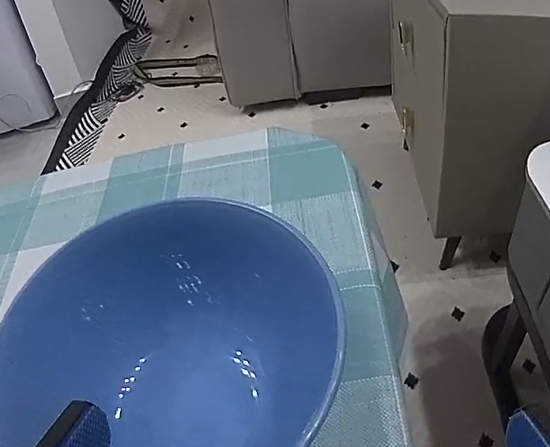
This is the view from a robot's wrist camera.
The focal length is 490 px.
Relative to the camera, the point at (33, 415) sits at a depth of 7.6 in.
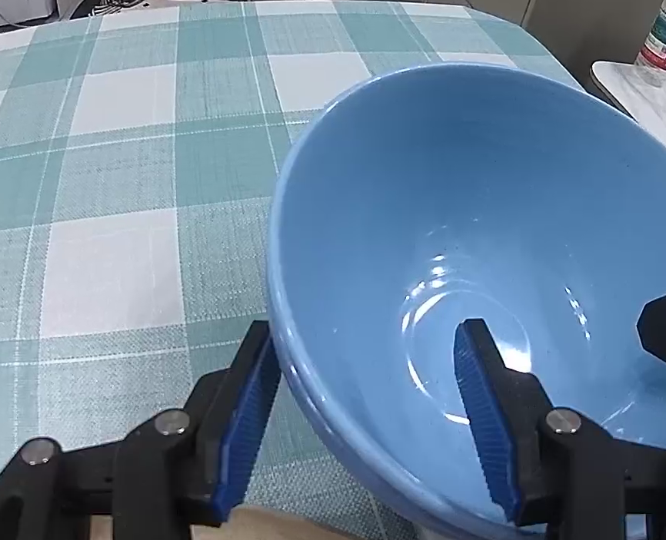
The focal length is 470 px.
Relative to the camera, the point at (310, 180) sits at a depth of 5.3 in.
